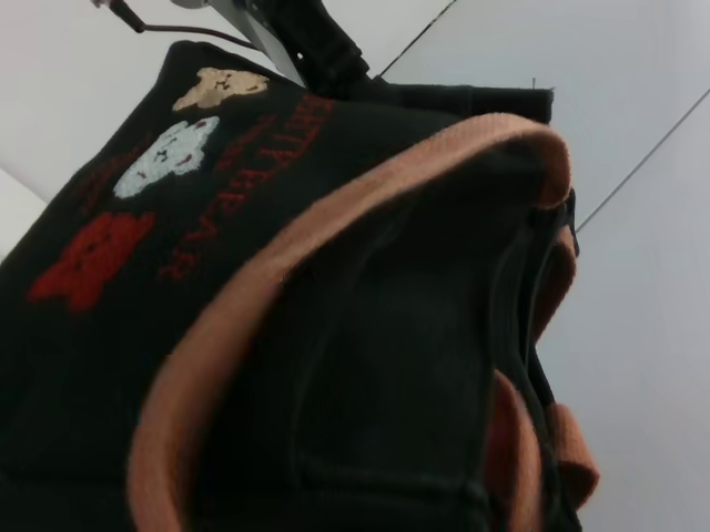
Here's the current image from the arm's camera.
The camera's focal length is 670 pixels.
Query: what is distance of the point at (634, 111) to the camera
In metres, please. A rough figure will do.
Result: About 0.71 metres
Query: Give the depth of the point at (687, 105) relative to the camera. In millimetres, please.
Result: About 681 millimetres
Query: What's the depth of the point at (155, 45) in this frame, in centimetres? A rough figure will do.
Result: About 79 centimetres
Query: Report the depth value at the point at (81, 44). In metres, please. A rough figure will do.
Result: About 0.75 metres
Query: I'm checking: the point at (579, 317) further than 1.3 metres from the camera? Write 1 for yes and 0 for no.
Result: 0
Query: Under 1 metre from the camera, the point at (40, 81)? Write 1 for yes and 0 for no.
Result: 1
